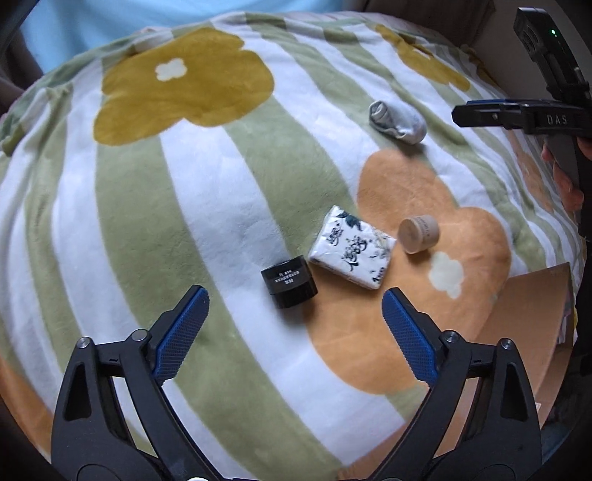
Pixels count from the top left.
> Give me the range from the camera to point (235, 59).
24.5 centimeters
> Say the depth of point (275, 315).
16.0 centimeters
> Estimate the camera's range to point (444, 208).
22.2 centimeters
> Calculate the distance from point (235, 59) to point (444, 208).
33.1 centimeters
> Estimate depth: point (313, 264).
18.4 centimeters
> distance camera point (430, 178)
23.8 centimeters
